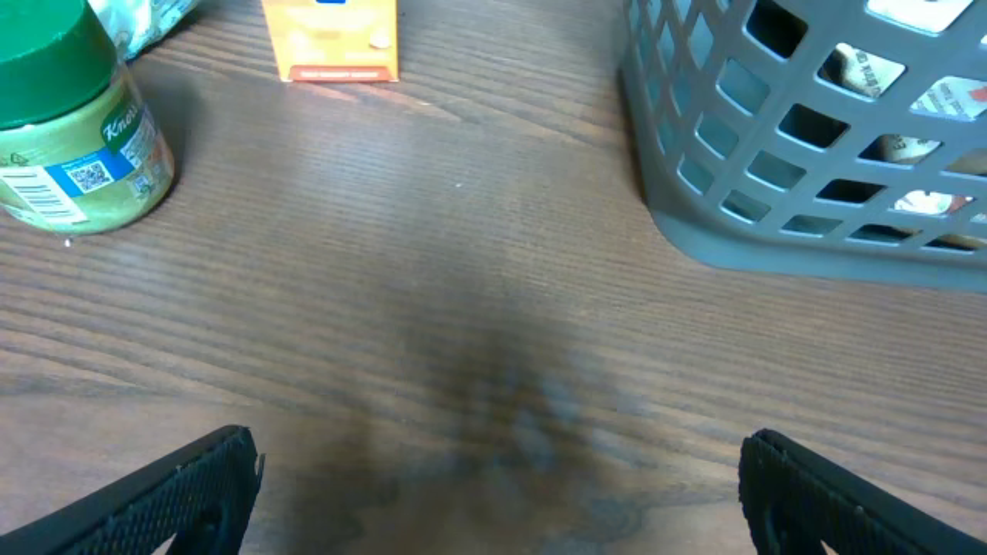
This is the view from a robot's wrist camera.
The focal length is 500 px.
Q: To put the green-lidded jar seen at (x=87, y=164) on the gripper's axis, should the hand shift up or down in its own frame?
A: Up.
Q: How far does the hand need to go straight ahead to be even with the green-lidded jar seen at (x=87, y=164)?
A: 4.7 inches.
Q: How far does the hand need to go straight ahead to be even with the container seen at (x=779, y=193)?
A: 5.5 inches.
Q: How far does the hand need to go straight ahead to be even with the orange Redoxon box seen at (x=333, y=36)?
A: 9.0 inches.
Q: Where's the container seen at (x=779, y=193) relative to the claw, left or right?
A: Right.
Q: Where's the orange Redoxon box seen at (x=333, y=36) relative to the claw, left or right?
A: Left.
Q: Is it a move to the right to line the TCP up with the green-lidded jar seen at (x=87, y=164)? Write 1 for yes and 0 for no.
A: 0
